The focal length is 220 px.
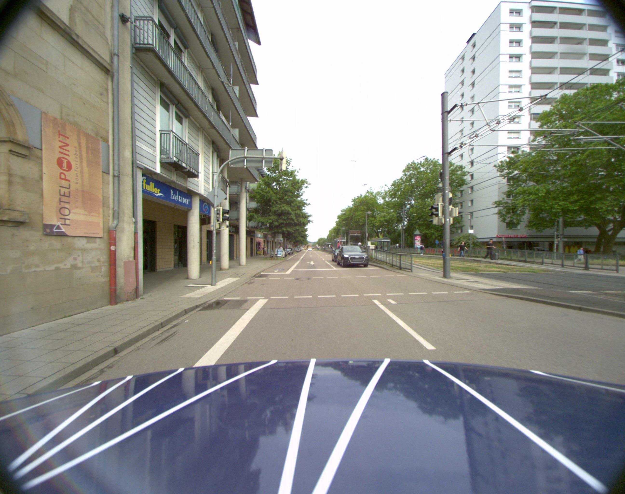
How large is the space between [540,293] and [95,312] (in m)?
12.2

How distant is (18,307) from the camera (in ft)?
11.9

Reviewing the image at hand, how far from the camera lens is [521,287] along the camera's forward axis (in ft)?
26.1

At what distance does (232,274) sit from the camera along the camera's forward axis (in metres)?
12.8

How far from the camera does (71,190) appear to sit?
442 centimetres

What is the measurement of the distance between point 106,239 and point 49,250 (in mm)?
1110

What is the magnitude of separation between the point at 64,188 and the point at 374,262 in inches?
671

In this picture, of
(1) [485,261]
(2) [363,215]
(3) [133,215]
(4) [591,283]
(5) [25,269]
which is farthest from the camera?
(2) [363,215]

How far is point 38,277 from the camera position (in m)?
3.90

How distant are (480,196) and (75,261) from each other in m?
56.8

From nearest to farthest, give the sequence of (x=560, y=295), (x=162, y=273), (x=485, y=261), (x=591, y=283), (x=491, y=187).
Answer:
(x=560, y=295)
(x=591, y=283)
(x=162, y=273)
(x=485, y=261)
(x=491, y=187)

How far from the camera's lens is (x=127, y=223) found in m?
5.80

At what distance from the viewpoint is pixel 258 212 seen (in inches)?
1175

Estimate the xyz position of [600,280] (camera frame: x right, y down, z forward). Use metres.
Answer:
(12.58, 1.37, 9.63)

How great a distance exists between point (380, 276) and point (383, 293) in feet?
13.8

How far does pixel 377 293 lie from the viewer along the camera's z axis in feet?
24.7

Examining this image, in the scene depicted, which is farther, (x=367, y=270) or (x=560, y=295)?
(x=367, y=270)

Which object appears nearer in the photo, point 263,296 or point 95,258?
point 95,258

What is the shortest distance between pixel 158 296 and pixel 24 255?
3750 mm

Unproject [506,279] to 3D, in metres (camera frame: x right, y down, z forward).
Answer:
(8.81, 1.37, 10.06)

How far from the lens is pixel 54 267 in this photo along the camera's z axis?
4.14 metres

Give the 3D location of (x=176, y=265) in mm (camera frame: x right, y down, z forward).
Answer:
(-9563, 1149, 15250)

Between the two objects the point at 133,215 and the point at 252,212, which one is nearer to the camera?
the point at 133,215
